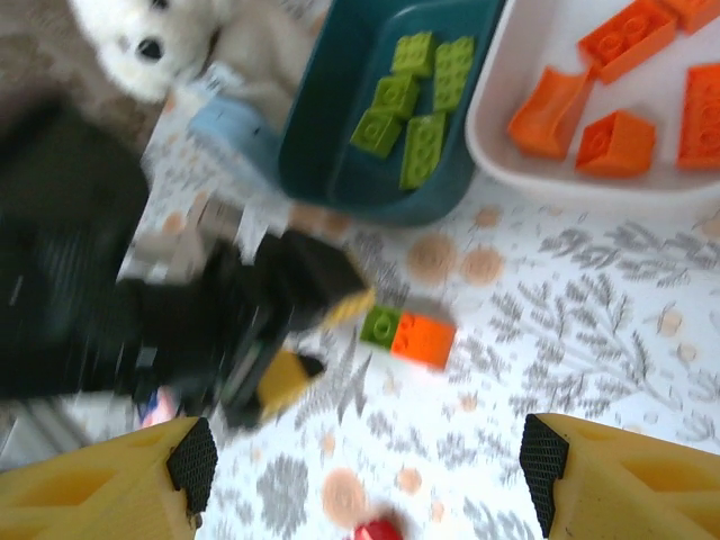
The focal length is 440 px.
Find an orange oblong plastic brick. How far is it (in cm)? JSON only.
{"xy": [543, 126], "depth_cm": 29.3}
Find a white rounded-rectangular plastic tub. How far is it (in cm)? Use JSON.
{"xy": [538, 33], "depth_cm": 33.2}
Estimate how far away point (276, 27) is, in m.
0.433
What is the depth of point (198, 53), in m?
0.367
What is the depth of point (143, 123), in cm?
69.5
